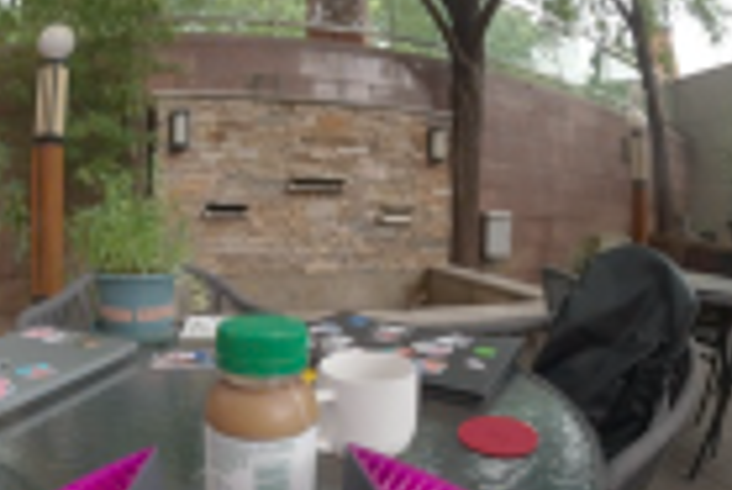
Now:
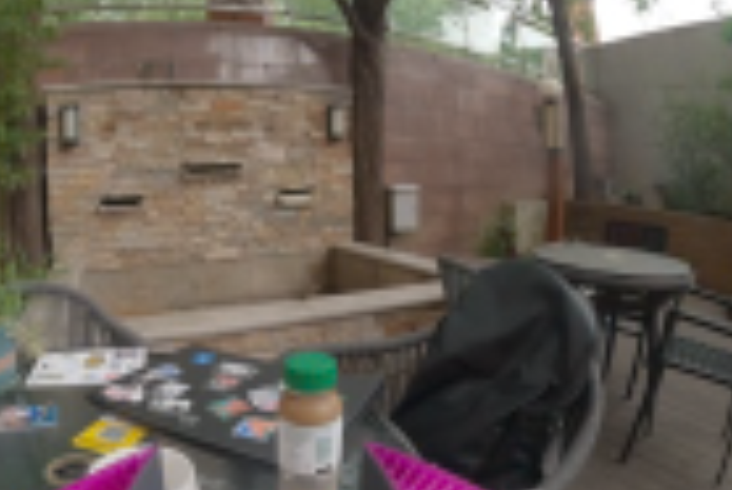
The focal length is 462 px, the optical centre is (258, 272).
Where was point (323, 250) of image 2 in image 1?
[419, 270]
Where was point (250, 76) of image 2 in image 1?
[355, 95]
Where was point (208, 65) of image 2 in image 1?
[314, 82]
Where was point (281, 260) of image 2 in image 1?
[379, 278]
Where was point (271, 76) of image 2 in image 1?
[375, 96]
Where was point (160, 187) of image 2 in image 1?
[266, 197]
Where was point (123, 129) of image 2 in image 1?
[232, 138]
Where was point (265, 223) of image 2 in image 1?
[366, 240]
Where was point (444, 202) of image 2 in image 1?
[535, 231]
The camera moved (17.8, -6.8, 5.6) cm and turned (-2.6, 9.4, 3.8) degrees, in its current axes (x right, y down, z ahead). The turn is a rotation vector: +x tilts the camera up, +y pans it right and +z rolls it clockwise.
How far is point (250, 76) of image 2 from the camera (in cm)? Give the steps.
Same point in image 1: (355, 95)
Lens distortion: too large to triangulate
Depth by eye: about 343.3 cm
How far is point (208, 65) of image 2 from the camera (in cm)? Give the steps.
Same point in image 1: (314, 82)
Lens distortion: too large to triangulate
Depth by eye: about 329.2 cm
